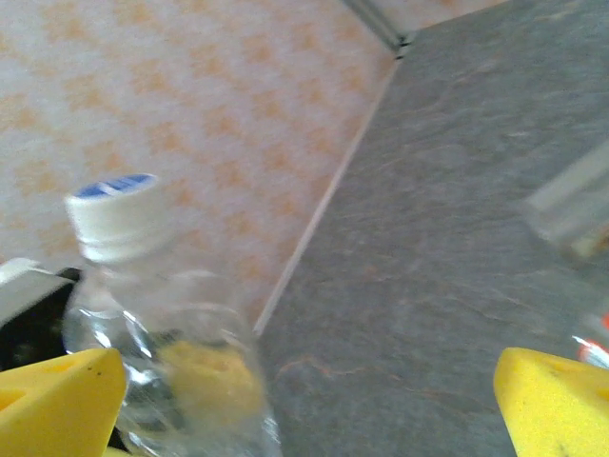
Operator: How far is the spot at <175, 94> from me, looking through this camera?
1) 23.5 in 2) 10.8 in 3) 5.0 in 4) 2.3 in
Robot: 1) 23.5 in
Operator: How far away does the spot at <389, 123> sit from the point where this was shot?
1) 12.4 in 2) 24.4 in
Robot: 2) 24.4 in
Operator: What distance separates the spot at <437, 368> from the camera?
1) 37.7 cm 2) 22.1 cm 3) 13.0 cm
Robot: 1) 37.7 cm
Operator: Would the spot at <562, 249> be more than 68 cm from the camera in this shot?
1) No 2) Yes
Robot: 1) No
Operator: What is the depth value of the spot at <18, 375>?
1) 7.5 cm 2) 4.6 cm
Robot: 1) 7.5 cm
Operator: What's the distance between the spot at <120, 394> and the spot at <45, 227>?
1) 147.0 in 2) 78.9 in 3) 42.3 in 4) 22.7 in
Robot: 4) 22.7 in
